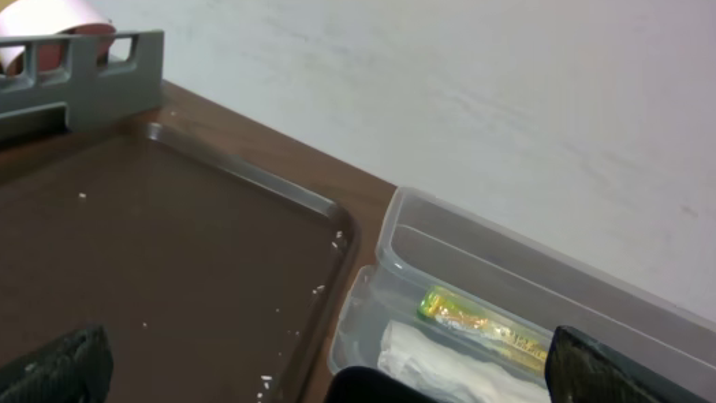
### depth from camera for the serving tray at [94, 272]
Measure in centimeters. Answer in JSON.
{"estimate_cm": 29.8}

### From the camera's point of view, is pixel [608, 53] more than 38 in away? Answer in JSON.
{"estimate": false}

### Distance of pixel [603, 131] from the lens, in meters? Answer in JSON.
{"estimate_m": 0.545}

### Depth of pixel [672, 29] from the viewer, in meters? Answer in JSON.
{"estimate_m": 0.493}

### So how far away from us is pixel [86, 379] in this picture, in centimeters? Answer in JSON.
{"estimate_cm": 8.2}

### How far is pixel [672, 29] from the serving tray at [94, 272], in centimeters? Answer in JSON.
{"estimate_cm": 60.0}

